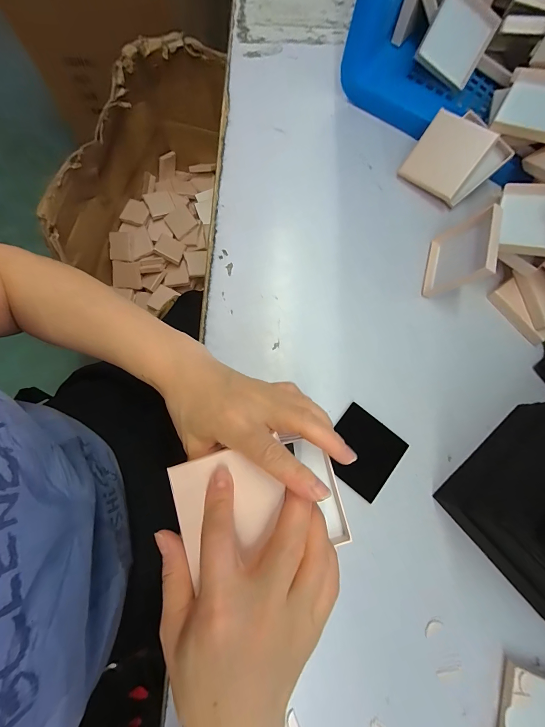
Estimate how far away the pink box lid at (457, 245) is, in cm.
32.5
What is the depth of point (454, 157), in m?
0.347
